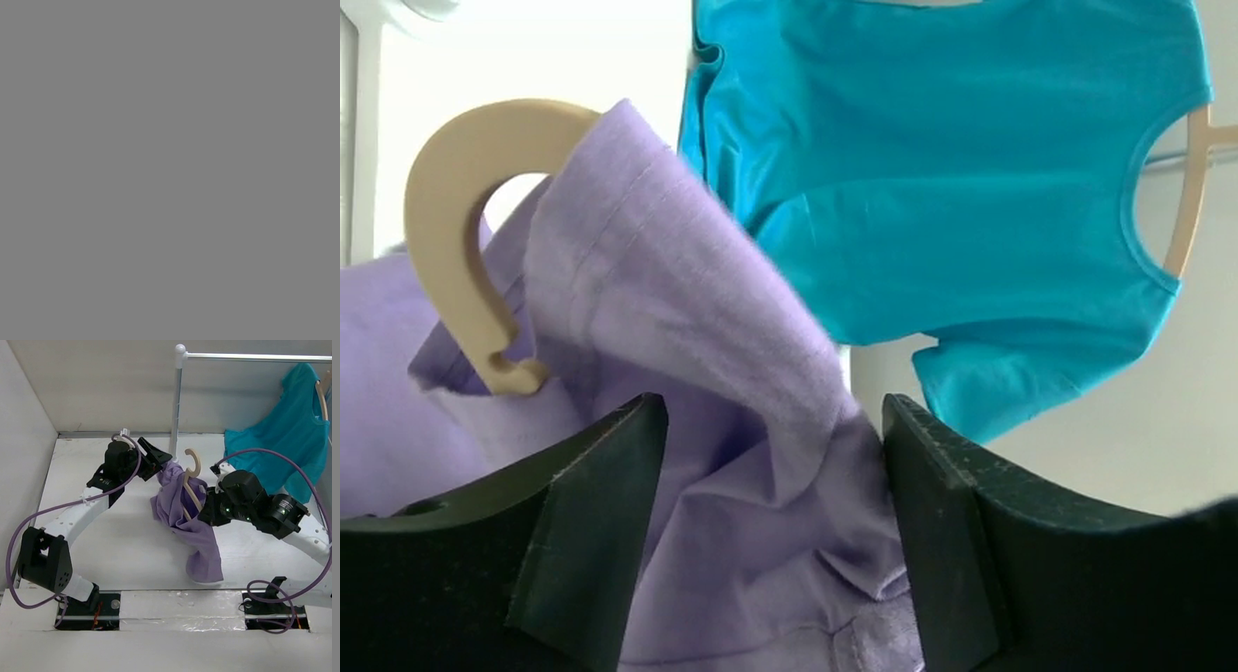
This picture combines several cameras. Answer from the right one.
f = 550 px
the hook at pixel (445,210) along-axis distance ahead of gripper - 18 mm.
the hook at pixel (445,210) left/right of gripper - Left.
